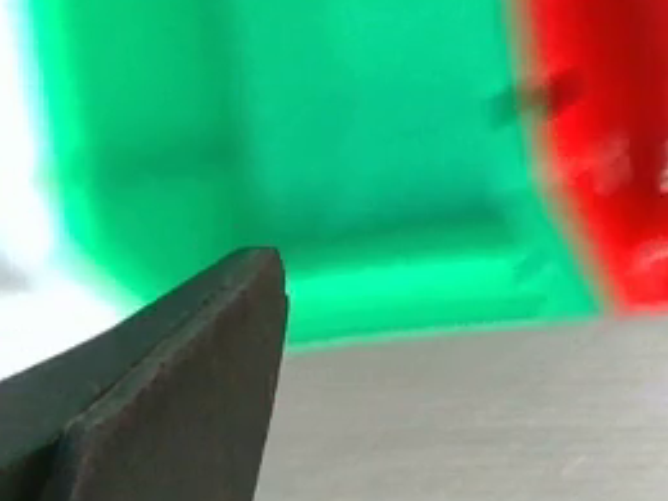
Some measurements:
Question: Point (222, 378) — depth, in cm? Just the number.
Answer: 12.6

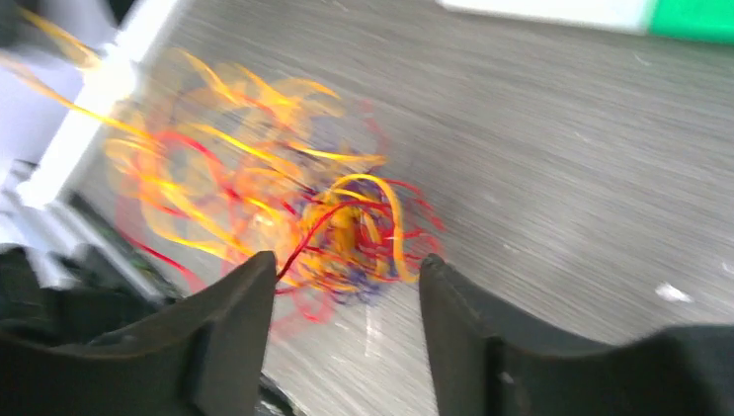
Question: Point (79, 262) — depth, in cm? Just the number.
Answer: 44.9

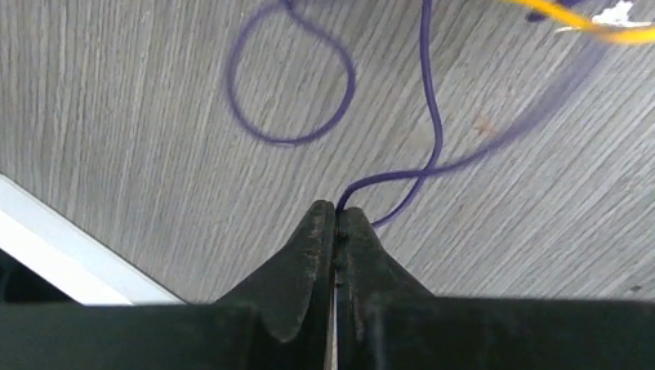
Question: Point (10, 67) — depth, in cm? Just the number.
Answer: 24.6

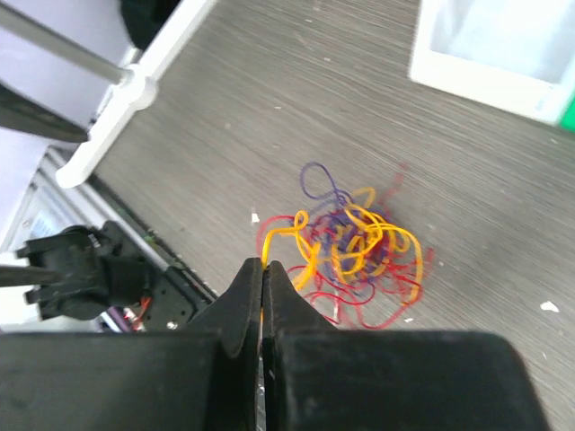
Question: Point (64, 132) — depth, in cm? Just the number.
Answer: 18.0

